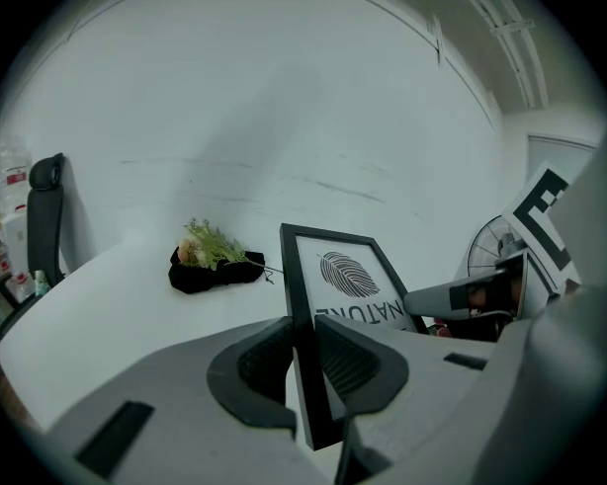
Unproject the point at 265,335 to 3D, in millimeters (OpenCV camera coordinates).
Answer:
(-21, 52, 74)

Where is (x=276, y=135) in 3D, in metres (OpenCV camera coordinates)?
(-0.084, -0.335, 0.408)

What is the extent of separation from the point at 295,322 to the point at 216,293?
0.322 m

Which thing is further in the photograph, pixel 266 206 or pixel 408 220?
pixel 408 220

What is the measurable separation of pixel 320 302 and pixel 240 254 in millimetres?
399

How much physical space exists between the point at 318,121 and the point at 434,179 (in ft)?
2.073

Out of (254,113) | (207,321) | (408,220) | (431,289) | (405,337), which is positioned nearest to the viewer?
(405,337)

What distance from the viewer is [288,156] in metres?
0.439

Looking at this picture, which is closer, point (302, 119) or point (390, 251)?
point (302, 119)

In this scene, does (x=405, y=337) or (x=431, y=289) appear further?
(x=431, y=289)

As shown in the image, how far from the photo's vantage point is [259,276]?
444mm

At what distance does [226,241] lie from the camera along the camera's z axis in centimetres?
47.5

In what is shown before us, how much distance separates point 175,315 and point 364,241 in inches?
15.64

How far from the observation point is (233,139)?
15.17 inches

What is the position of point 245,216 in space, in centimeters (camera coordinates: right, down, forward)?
(-19.5, -8.7, 48.2)

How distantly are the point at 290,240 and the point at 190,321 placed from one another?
291 millimetres

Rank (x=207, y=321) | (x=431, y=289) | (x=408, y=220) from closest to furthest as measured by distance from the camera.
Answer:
(x=431, y=289)
(x=207, y=321)
(x=408, y=220)

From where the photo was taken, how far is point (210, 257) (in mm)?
388

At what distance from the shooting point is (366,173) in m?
0.509

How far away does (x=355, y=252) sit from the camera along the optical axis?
0.189 m

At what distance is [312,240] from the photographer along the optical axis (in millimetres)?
174

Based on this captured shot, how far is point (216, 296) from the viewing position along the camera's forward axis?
331 mm

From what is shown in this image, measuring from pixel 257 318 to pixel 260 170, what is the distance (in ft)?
1.392
